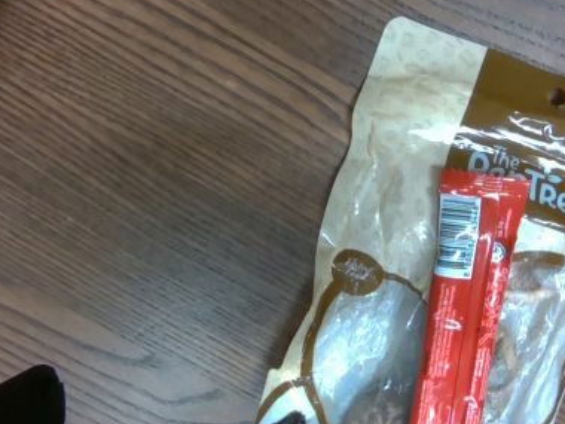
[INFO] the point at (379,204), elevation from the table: 1.6cm
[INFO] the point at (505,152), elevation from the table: 2.0cm
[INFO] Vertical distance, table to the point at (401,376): 2.4cm
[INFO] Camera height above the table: 22.1cm
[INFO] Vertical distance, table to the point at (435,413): 3.9cm
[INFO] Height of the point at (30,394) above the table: 15.1cm
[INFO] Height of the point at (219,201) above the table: 0.0cm
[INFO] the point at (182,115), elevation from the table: 0.0cm
